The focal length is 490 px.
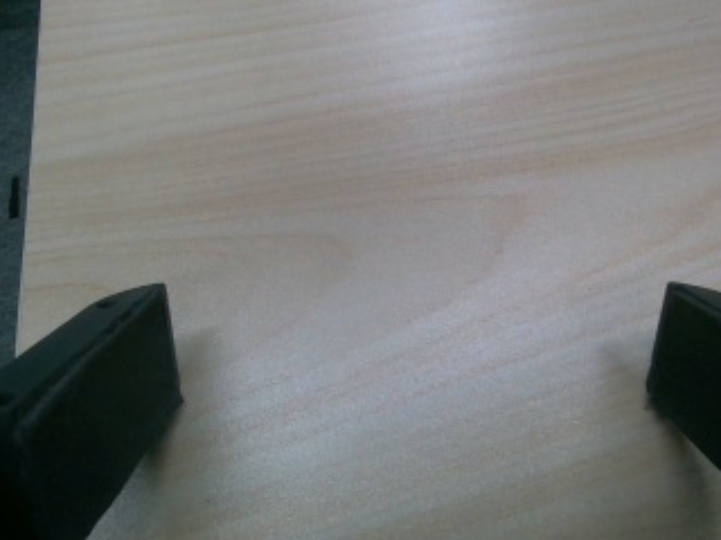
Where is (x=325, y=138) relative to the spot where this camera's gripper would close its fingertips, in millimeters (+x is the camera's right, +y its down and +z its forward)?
(-19, -41, 12)

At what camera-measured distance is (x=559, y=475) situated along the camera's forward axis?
0.296 feet

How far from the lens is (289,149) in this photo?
0.407 feet

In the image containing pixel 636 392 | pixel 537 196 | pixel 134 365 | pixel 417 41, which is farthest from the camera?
pixel 417 41

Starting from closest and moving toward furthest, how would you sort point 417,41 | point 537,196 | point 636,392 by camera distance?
point 636,392 < point 537,196 < point 417,41

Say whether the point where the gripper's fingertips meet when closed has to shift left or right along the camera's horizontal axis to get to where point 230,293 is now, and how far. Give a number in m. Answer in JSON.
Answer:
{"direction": "left", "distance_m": 0.038}

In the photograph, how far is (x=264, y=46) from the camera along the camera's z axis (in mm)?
141

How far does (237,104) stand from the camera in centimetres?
13.1

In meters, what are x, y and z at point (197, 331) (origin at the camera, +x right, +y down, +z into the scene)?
(-0.034, 0.013, 0.103)

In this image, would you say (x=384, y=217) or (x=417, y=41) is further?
(x=417, y=41)

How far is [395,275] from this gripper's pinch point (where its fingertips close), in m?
0.008

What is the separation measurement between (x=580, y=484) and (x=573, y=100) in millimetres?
97

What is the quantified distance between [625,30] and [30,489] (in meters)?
0.17

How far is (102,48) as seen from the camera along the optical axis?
0.461 ft

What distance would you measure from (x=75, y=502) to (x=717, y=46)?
0.19 meters

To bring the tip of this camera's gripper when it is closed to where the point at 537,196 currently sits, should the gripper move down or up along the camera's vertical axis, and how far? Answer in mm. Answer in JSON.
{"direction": "up", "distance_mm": 25}

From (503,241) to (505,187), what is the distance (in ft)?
0.05

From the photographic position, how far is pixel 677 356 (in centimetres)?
7.9

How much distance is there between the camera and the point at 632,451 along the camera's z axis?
0.09m

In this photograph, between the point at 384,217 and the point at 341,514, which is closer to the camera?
the point at 341,514

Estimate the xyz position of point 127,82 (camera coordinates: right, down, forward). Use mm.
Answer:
(-64, -52, 135)

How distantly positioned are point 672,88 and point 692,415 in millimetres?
99

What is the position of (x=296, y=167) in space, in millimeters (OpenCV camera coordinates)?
(-16, -25, 122)

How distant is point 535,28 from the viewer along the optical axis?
0.14m

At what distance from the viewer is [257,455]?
92 millimetres

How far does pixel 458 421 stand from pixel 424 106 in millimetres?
81

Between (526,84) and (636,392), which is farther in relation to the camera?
(526,84)
